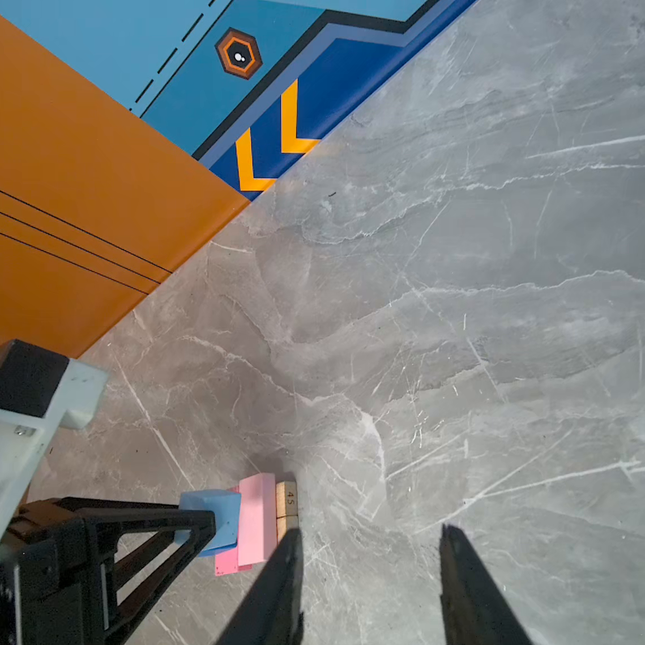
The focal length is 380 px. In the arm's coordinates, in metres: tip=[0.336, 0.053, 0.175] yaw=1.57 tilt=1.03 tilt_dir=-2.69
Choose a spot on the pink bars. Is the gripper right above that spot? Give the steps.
Pink bars: at (256, 517)
Where the gripper would land: (536, 524)
Gap right in the image ~ -0.204 m
Gap up in the image ~ 0.003 m
Image right, in the arm's axes = (cos(yaw), sin(yaw)) = (cos(1.57), sin(1.57)) = (0.001, 1.000)
Image up, in the arm's axes = (-sin(yaw), cos(yaw)) = (-1.000, 0.001)
Move = gap right * image right + gap up * image up = -0.204 * (0.001, 1.000) + 0.003 * (-1.000, 0.001) = (-0.003, -0.204) m
Goal = tip + move = (0.336, 0.053) + (-0.003, -0.204) = (0.333, -0.151) m
Length of the move = sqrt((-0.003)**2 + (-0.204)**2) = 0.204 m
Lined up (within 0.02 m)? 0.204 >= 0.02, so no
